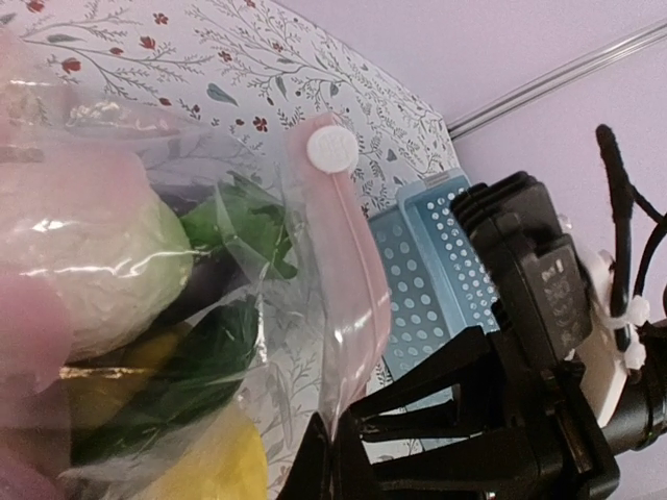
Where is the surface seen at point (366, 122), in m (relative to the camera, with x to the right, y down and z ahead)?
(0.047, -0.160, 0.446)

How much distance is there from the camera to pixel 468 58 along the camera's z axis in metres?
0.55

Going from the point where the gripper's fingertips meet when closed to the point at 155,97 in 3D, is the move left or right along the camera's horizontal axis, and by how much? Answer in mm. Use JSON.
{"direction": "left", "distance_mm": 133}

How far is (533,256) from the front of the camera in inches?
2.84

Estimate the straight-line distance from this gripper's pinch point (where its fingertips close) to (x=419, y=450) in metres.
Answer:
0.29

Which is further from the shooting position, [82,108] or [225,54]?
[225,54]

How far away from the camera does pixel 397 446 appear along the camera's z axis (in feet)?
0.97

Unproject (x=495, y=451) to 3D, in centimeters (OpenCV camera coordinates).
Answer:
(5.4, 6.8, 9.5)

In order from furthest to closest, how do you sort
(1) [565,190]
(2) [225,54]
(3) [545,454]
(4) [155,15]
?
(1) [565,190], (2) [225,54], (4) [155,15], (3) [545,454]

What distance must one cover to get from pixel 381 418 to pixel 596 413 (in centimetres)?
9.8

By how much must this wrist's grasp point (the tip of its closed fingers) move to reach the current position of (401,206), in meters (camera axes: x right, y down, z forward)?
(0.053, -0.081, 0.168)

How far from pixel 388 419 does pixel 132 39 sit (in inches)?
12.75

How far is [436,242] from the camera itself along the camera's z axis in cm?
45.9

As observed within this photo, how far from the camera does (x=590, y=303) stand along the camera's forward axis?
0.260 ft

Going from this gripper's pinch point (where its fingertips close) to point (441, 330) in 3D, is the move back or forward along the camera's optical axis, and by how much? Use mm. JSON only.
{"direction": "forward", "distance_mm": 173}

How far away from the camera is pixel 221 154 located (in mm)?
261

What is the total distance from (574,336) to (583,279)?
18 millimetres

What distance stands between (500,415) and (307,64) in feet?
1.34

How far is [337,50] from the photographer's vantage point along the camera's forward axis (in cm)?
46.8

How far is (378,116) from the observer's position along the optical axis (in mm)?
481

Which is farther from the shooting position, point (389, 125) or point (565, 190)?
point (565, 190)

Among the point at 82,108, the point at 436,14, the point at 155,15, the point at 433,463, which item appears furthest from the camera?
the point at 436,14

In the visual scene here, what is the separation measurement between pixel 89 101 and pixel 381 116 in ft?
1.29

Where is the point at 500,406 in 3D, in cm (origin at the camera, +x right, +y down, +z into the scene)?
(7.3, 7.0, 13.1)

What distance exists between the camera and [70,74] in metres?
0.18

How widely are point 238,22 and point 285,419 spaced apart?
0.38 meters
